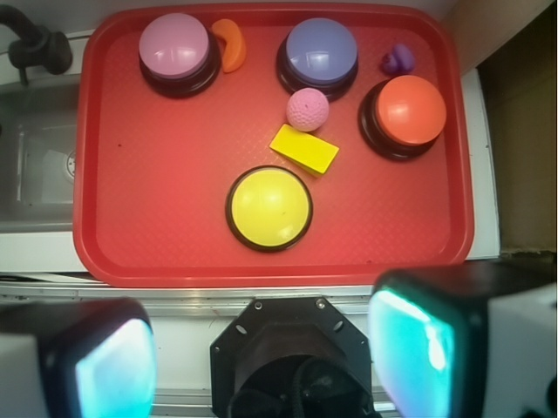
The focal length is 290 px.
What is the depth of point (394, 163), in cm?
30.3
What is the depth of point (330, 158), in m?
0.277
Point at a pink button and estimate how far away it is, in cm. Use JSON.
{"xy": [174, 45], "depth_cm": 27.7}
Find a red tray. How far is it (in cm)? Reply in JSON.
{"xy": [96, 218], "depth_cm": 29.3}
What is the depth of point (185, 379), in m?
0.282
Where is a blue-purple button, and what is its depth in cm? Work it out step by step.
Position in the image: (322, 50)
Endpoints: (279, 50), (357, 64)
Span in pixels = √((357 - 279)² + (64 - 50)²) = 79 px
True span ≈ 8.1 cm
Depth = focal length × true span / span in pixels = 290 × 8.1 / 79 = 29.7 cm
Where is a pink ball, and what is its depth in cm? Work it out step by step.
Position in the image: (307, 110)
Endpoints: (286, 110), (329, 110)
Span in pixels = 329 - 286 = 43 px
True span ≈ 4.1 cm
Depth = focal length × true span / span in pixels = 290 × 4.1 / 43 = 27.7 cm
